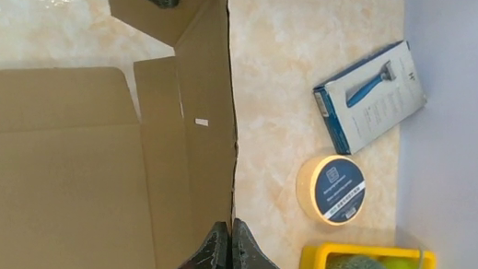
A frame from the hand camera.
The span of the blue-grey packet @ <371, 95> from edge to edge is 11.7 cm.
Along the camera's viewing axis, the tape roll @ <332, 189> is 52.4 cm out.
